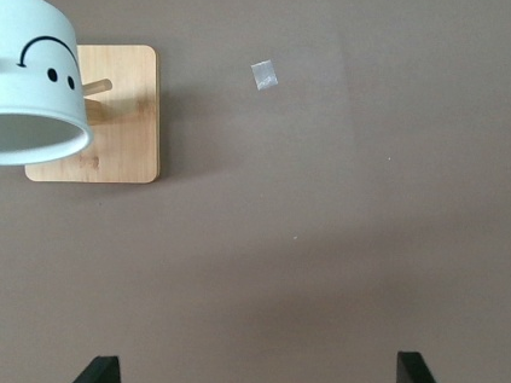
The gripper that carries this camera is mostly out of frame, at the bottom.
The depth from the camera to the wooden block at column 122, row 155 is 0.55 metres.
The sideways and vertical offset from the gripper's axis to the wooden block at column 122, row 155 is 0.19 metres left and 0.07 metres up.
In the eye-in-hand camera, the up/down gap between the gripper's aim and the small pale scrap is 0.16 metres up.
